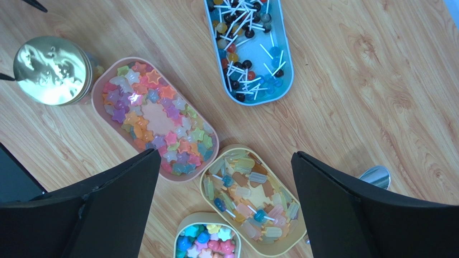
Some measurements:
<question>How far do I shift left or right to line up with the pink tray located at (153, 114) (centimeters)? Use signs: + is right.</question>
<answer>-11.2</answer>
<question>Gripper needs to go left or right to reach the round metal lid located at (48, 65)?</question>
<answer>left</answer>
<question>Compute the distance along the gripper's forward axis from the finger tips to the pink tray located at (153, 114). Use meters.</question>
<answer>0.162</answer>
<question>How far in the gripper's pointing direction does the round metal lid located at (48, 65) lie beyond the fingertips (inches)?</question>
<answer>5.9</answer>
